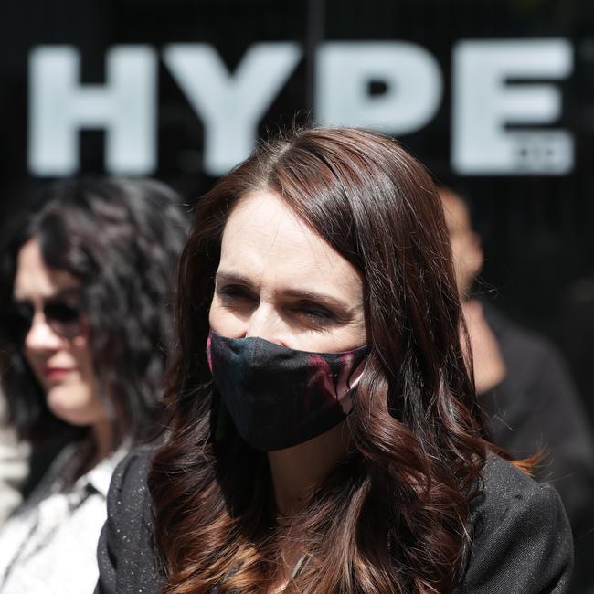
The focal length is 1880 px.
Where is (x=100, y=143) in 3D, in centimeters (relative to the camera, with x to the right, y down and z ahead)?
(-102, -79, 976)

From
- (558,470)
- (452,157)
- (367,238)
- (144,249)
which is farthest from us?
(452,157)

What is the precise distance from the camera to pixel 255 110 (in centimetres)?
937

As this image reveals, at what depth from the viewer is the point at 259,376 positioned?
11.2 ft

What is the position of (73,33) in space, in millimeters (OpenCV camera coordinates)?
(-1166, -1376, 9820)

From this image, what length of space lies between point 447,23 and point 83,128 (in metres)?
1.97

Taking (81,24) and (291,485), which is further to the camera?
(81,24)

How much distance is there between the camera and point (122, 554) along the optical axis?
3.85 m

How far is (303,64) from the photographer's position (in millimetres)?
9375

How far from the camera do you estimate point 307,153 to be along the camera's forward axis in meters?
3.61

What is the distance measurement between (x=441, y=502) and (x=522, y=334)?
526cm

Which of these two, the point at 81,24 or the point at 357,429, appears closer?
the point at 357,429

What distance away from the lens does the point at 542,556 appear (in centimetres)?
349

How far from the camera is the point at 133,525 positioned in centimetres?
393

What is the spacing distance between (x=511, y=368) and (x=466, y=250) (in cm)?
55

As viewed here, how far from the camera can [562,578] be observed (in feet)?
11.7

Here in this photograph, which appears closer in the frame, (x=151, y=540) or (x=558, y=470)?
(x=151, y=540)

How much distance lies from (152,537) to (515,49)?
5566 millimetres

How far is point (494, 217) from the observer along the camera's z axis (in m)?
9.25

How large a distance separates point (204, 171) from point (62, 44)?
1024 mm

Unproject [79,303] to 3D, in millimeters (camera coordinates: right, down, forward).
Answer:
(-609, 19, 5254)

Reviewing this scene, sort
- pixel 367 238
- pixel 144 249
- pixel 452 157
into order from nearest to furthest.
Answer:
pixel 367 238 → pixel 144 249 → pixel 452 157

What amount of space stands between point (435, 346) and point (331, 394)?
0.24 m
